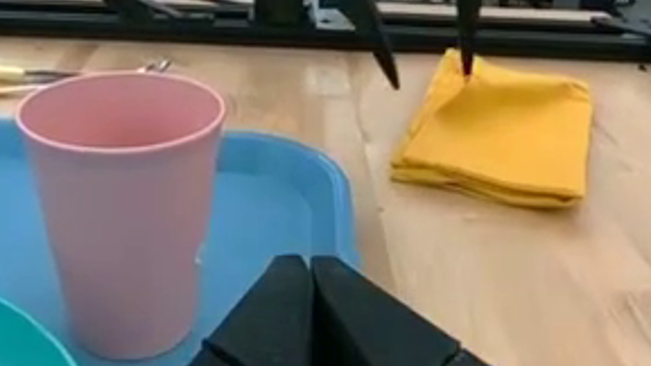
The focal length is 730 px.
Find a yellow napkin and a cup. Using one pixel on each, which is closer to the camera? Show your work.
Yellow napkin: pixel (496, 141), depth ≈ 47.4 cm
Cup: pixel (125, 125), depth ≈ 32.2 cm
Depths: 32.2 < 47.4
Answer: cup
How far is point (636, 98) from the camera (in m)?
0.586
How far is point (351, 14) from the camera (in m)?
0.468
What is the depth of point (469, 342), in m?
0.330
